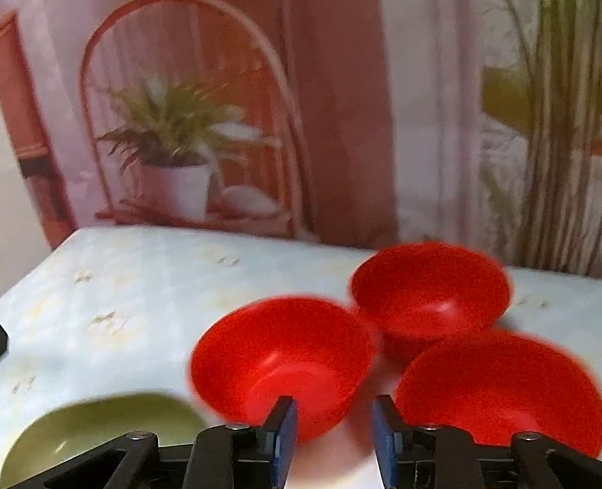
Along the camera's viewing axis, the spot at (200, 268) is 0.495 m out.
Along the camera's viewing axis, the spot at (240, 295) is 0.437 m out.
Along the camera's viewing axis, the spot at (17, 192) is 1.017 m out.
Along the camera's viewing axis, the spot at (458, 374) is 0.258 m out.
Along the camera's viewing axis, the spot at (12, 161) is 0.987 m out.
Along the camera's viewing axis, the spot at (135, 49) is 0.578 m out.
